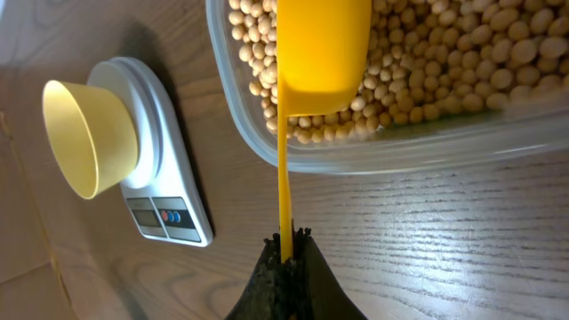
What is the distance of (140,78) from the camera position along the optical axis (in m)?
0.283

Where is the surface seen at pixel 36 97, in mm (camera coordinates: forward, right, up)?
(591, -507, 127)

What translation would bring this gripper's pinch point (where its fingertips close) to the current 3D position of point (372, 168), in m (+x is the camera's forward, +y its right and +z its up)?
(0.019, 0.036, 0.031)

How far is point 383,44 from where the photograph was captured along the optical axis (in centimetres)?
12.8

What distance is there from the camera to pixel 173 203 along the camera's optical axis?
0.312 m

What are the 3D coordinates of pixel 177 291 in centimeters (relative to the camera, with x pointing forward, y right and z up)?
(40.8, -14.9, -18.9)

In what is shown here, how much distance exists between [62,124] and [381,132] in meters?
0.344

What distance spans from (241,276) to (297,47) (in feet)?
0.879

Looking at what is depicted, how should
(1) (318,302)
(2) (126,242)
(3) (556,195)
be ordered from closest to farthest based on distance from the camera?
(1) (318,302)
(3) (556,195)
(2) (126,242)

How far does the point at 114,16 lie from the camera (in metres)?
0.333

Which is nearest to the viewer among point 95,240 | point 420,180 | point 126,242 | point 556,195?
point 556,195

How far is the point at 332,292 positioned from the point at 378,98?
3.74 inches

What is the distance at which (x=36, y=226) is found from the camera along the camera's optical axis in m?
0.850

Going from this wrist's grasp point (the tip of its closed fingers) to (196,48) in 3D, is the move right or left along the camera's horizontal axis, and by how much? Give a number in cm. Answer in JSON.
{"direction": "left", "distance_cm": 7.7}

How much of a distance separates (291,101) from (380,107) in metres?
0.050

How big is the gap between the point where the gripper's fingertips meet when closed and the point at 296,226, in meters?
0.147

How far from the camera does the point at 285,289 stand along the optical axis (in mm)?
68

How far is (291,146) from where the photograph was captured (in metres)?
0.142

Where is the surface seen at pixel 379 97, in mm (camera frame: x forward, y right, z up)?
(131, 44, 28)

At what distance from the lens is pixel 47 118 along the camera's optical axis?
305 mm

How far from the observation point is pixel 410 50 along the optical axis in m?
0.125

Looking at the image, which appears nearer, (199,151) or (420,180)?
(420,180)

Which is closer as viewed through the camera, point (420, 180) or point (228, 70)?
point (228, 70)

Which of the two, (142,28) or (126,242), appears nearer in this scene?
(142,28)

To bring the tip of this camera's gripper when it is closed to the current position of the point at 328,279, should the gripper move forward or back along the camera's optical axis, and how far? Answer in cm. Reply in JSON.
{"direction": "back", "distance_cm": 2.7}

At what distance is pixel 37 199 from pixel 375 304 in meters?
0.983
